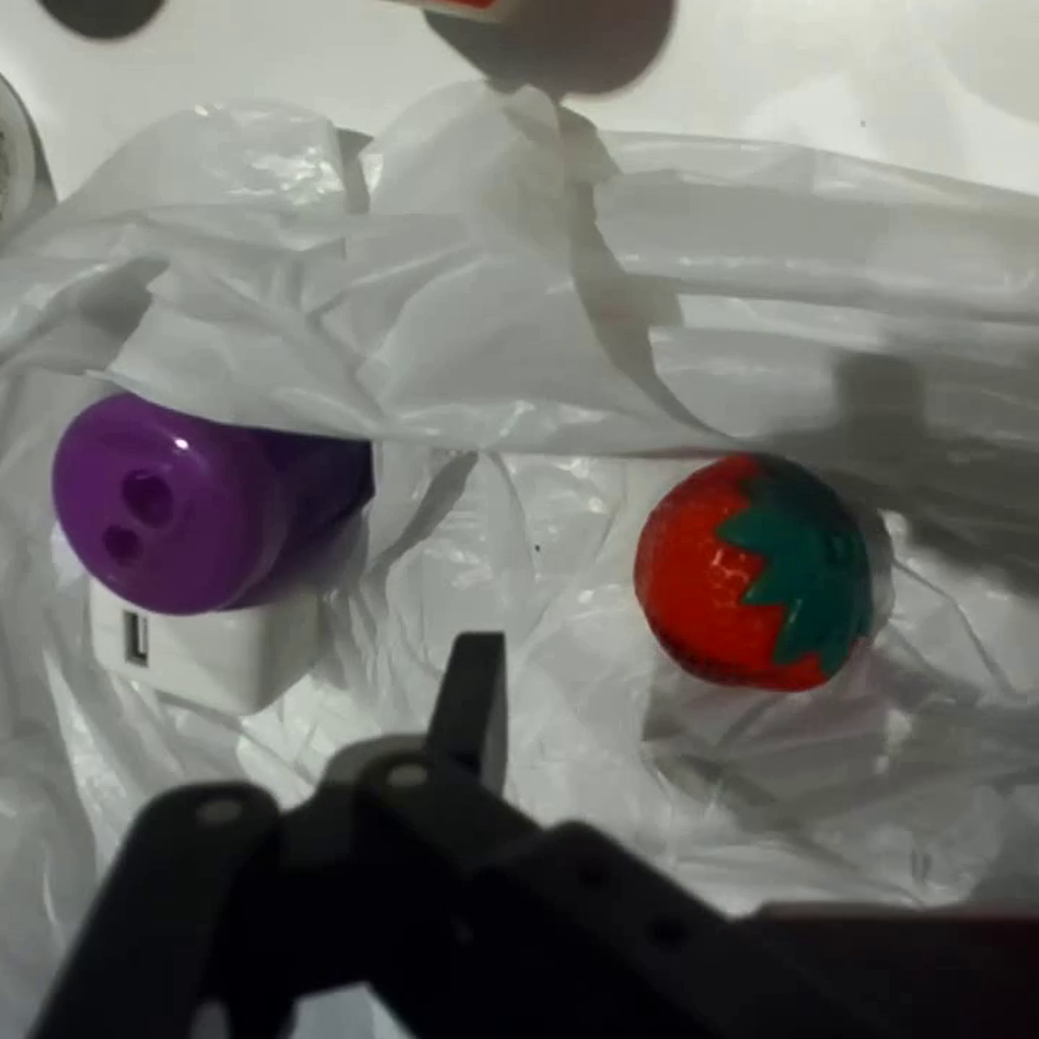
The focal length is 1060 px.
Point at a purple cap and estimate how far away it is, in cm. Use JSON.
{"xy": [201, 502], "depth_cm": 20.1}
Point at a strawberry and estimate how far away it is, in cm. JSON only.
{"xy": [752, 564], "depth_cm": 18.4}
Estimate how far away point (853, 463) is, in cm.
19.1
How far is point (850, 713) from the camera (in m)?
0.224
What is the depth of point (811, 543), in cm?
18.5
